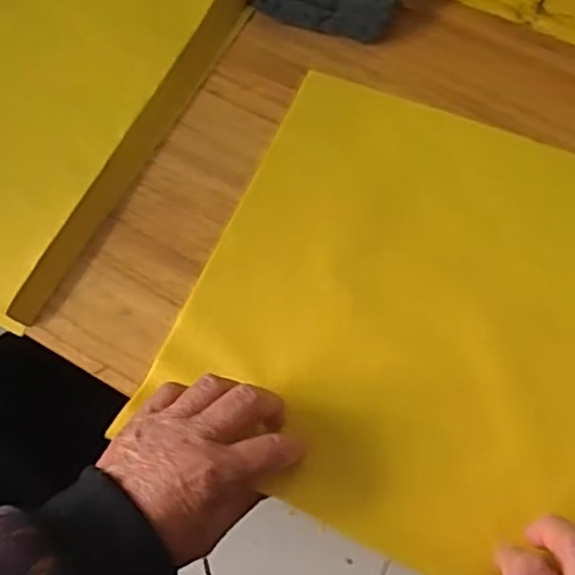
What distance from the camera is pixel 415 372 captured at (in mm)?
395

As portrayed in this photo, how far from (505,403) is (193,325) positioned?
0.20m

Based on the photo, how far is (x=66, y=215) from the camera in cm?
44.9

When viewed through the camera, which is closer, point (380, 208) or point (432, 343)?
point (432, 343)

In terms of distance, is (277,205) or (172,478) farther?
(277,205)

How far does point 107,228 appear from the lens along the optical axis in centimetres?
46.0

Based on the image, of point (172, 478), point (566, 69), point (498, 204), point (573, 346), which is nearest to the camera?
point (172, 478)

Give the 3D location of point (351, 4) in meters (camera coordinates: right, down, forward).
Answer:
(0.047, -0.203, 0.504)

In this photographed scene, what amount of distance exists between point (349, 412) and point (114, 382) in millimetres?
148

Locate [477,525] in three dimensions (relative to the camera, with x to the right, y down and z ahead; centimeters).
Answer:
(10.6, 13.3, 35.4)

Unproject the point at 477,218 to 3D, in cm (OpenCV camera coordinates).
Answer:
(12.4, -4.4, 43.4)

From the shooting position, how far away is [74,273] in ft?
1.48

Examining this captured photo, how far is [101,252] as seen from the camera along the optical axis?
1.486 ft

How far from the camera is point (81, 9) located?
51.6cm

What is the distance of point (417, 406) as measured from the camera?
38.5cm

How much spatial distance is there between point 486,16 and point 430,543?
1.250ft

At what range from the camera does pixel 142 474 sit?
327 mm

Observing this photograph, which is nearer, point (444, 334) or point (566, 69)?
point (444, 334)

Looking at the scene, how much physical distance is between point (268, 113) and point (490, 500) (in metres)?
0.30

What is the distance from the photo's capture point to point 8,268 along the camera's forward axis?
43.5 cm

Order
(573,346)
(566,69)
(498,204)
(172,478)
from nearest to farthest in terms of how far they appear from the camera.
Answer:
(172,478), (573,346), (498,204), (566,69)

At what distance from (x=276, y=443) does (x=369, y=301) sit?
0.12 metres

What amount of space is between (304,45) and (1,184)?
9.31 inches
